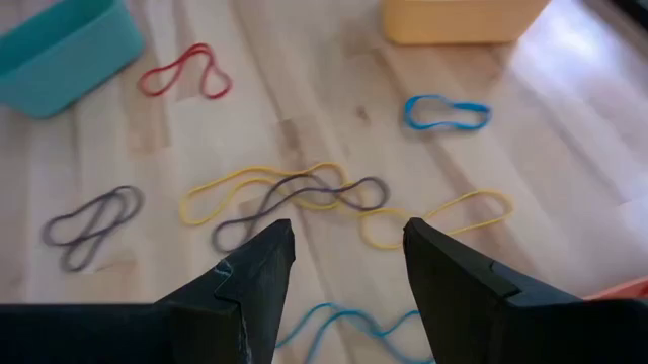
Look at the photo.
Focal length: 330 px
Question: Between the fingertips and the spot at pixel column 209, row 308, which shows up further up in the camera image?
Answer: the fingertips

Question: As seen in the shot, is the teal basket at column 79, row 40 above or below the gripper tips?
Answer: above

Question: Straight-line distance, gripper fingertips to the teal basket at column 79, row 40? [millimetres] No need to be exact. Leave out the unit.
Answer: 329

